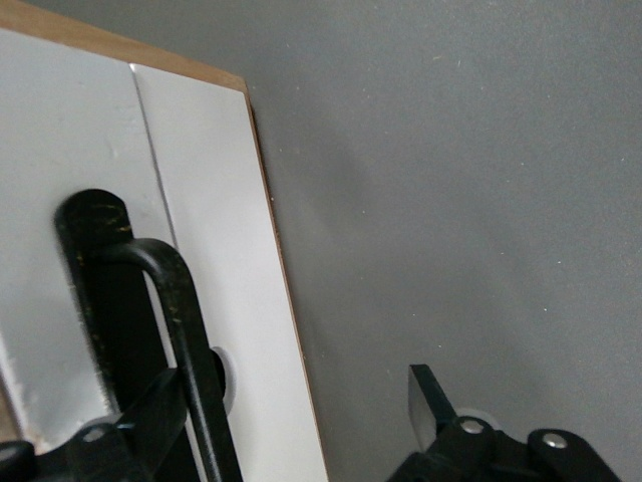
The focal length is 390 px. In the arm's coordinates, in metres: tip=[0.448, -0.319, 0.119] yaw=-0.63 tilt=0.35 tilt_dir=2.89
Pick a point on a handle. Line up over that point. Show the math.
Handle: pixel (186, 321)
Going straight down, the gripper lands at: (367, 293)
Error right in the image: about -0.026 m
Error up in the image: about 0.043 m (as if seen from straight overhead; perspective puts the point's pixel below the landing spot)
Image right, in the arm's axes = (cos(yaw), sin(yaw)) = (cos(-0.63), sin(-0.63)) = (0.808, -0.589)
Image up, in the arm's axes = (-sin(yaw), cos(yaw)) = (0.589, 0.808)
Move = error right * image right + error up * image up = -0.026 * (0.808, -0.589) + 0.043 * (0.589, 0.808) = (0.004, 0.050) m
New position = tip + move = (0.448, -0.319) + (0.004, 0.050) = (0.452, -0.269) m
Length of the move = sqrt(0.004^2 + 0.050^2) = 0.050 m
Lined up before the move (within 0.02 m)? 0.050 >= 0.02, so no
